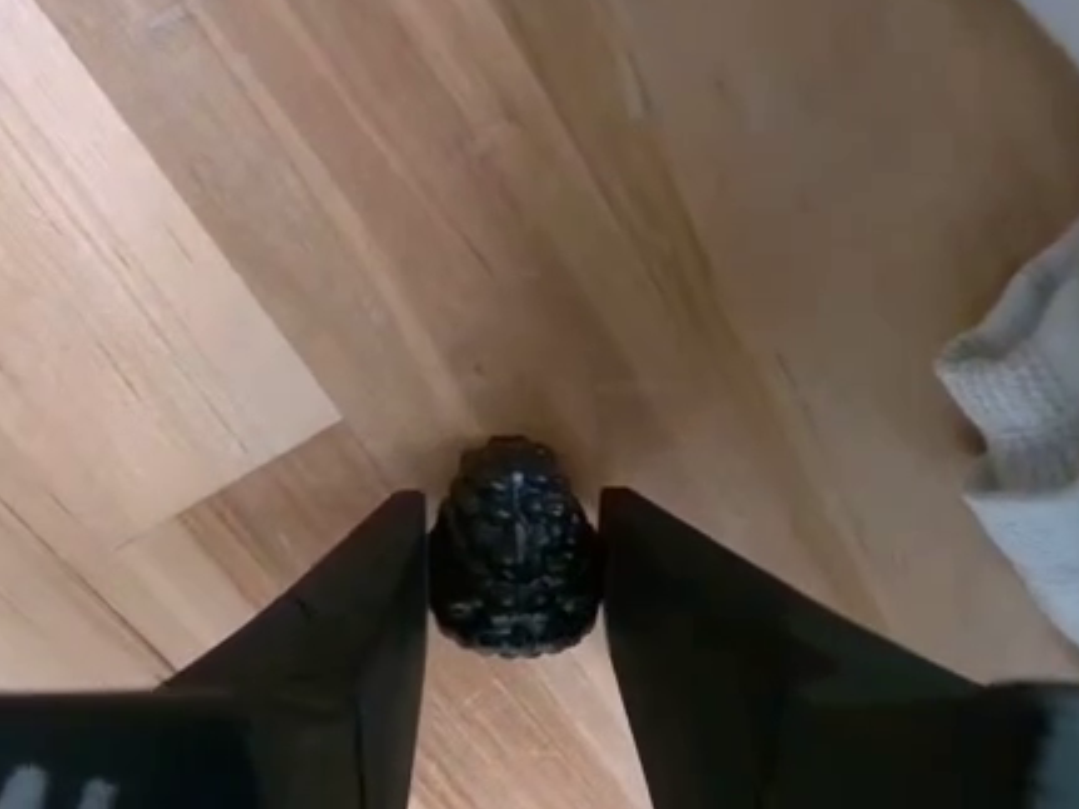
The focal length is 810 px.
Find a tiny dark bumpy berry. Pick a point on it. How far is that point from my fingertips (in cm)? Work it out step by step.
Where the fingertips would meet: pixel (524, 523), depth ~ 10.9 cm
Tiny dark bumpy berry: pixel (516, 544), depth ~ 9.9 cm
Ahead = object depth - fingertip depth = 9.9 - 10.9 = -1.0 cm
Right of the fingertips ~ -0.2 cm
Down from the fingertips ~ 0.1 cm
Total distance = sqrt(ahead**2 + right**2 + down**2) = sqrt((-1.0)**2 + (-0.2)**2 + 0.1**2) = 1.0 cm
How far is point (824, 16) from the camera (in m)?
0.092
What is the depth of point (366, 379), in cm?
11.5
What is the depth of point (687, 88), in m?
0.096
